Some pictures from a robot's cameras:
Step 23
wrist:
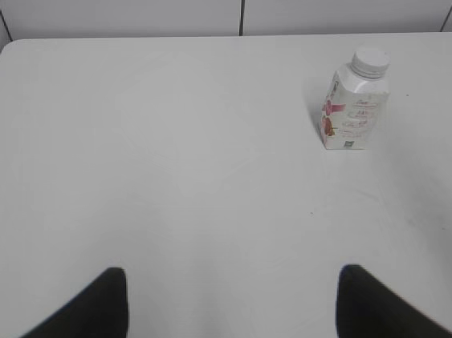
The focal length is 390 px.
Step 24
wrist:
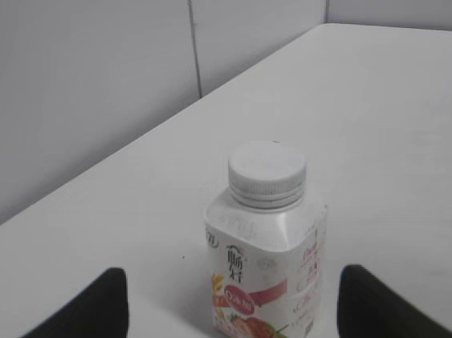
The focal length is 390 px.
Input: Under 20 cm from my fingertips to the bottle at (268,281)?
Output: yes
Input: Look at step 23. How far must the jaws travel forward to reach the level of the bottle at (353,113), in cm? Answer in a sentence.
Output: Only counting the approach direction, the bottle at (353,113) is forward of the fingertip plane by 36.3 cm.
